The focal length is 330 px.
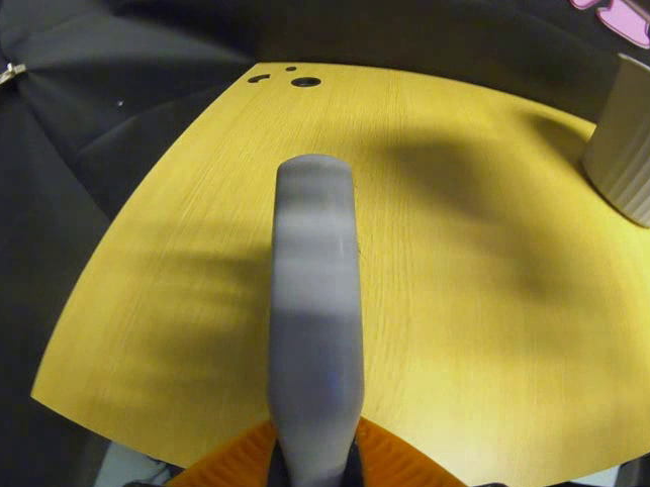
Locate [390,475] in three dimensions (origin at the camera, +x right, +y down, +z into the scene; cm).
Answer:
(2.3, 8.5, 7.9)

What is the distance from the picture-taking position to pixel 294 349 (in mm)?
101

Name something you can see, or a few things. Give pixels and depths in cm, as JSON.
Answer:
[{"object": "small broom", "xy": [314, 306], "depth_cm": 10.9}, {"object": "desktop", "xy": [481, 327], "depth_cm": 22.6}]

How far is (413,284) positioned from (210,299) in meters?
0.16

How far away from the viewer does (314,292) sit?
0.365 feet

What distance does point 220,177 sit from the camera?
13.09 inches

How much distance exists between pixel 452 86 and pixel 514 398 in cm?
58.6

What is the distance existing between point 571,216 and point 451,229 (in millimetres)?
181

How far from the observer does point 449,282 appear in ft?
0.83

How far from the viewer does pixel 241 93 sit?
1.574 ft

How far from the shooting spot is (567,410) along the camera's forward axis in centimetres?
17.3

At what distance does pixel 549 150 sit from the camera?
397 millimetres

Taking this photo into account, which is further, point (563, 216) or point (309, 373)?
point (563, 216)

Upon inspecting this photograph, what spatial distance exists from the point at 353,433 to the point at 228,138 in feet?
1.28

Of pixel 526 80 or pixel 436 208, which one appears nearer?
pixel 436 208

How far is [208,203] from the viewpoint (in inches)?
12.09

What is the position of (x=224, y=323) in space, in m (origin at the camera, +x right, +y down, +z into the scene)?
(-0.076, 0.068, 0.229)

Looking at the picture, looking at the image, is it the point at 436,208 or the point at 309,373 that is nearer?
the point at 309,373
